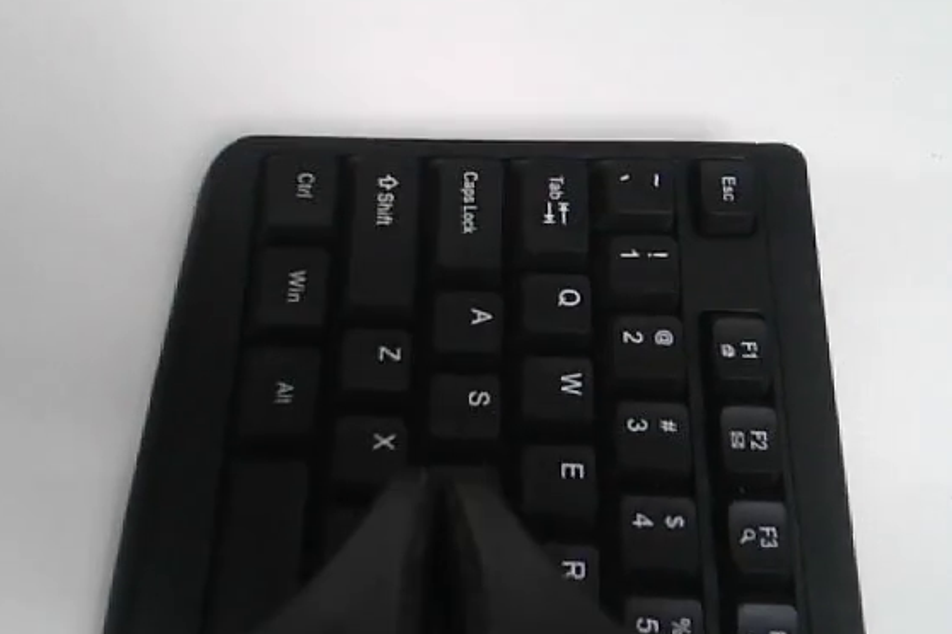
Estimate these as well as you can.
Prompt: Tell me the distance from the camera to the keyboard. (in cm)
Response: 17.7

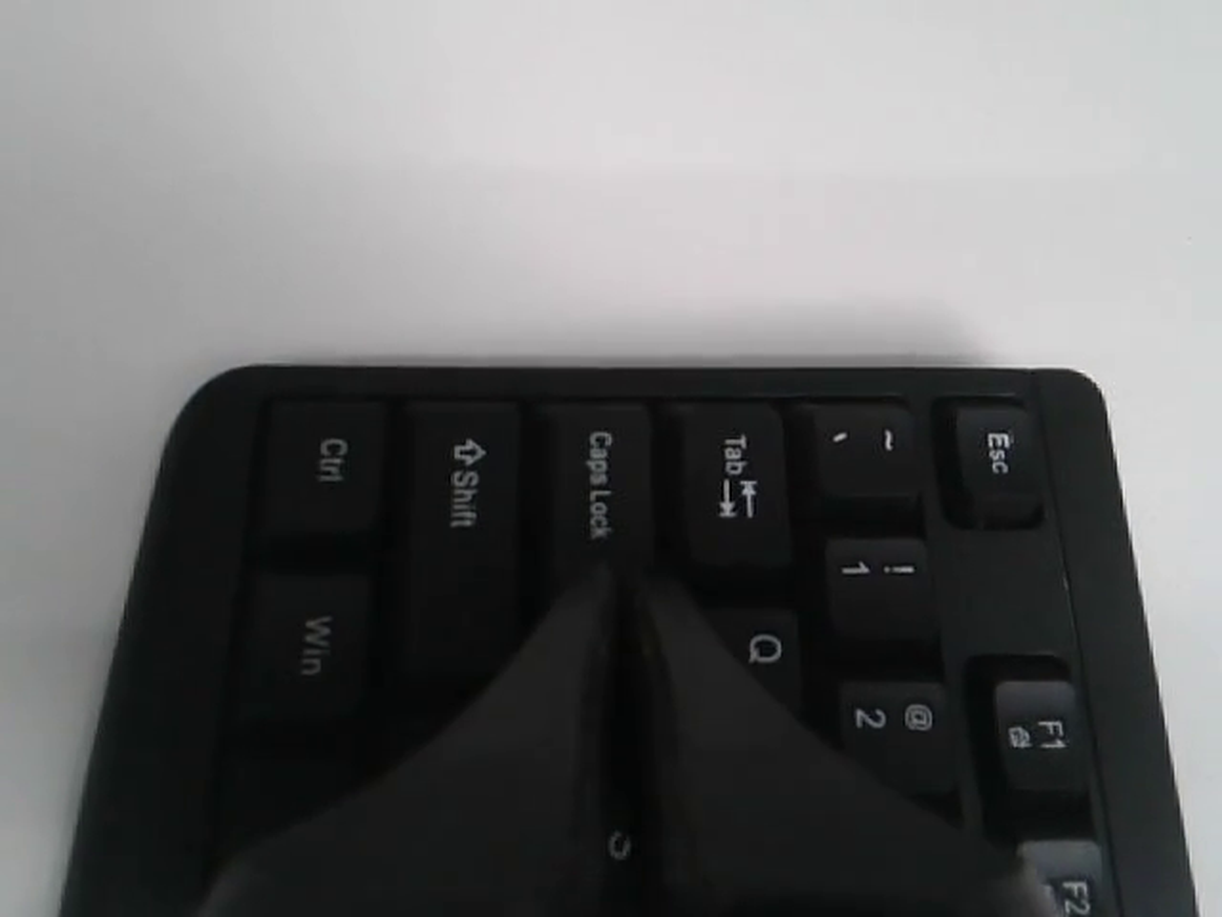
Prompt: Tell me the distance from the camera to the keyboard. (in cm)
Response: 13.1

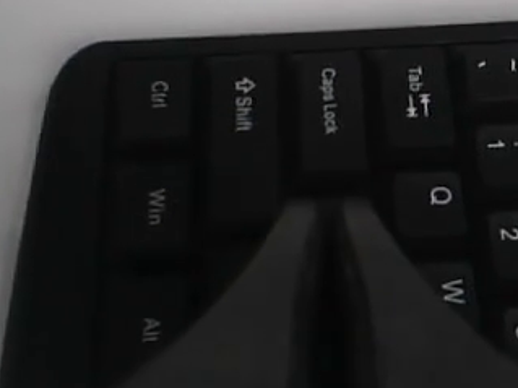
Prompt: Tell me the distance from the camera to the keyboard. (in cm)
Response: 17.1

